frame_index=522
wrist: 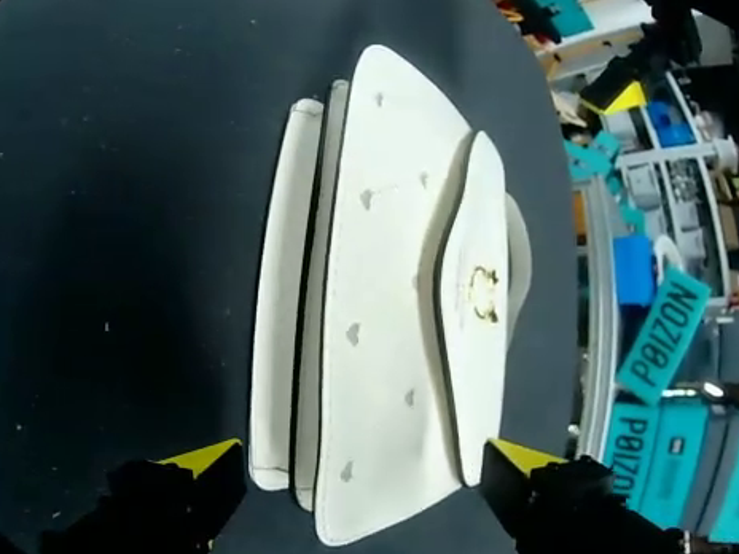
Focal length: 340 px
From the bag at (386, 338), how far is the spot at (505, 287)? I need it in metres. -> Looks like 0.094m.
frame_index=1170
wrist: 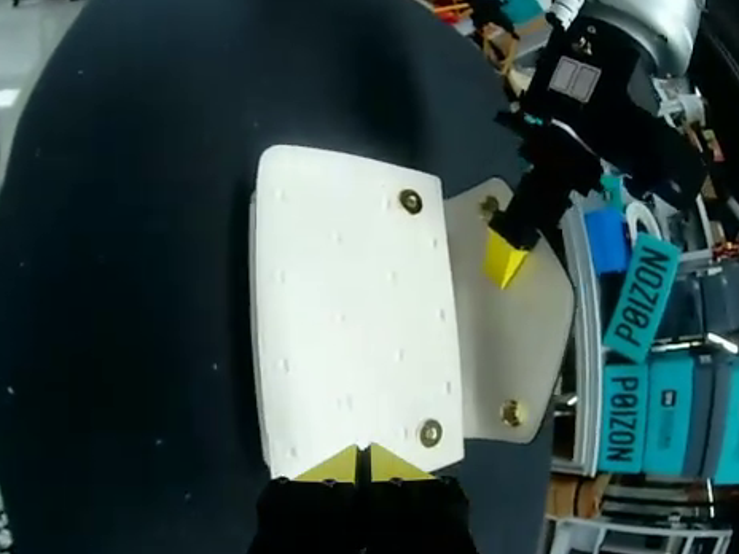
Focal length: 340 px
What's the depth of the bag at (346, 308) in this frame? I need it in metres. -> The depth is 0.189m.
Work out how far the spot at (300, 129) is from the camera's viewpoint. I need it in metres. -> The spot at (300, 129) sits about 0.263m away.
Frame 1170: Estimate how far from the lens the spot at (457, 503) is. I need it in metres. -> The camera is 0.067m from the spot at (457, 503).
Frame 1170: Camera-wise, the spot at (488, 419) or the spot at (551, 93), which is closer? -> The spot at (551, 93) is nearer.
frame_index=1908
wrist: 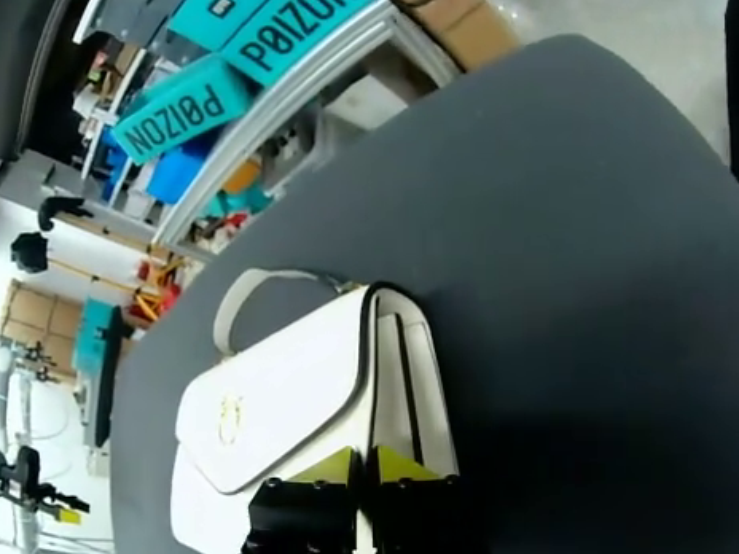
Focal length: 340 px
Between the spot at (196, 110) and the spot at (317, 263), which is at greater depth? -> The spot at (196, 110) is further away.
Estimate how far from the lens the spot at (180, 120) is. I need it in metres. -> Its depth is about 0.662m.
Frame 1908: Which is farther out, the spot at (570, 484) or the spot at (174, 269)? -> The spot at (174, 269) is the more distant one.
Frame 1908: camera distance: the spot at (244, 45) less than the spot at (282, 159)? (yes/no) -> Yes.
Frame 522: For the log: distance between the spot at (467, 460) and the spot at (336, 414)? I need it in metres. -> Approximately 0.085m.
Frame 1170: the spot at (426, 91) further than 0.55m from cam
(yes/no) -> No.
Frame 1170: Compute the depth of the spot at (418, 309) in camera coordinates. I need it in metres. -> Looks like 0.213m.
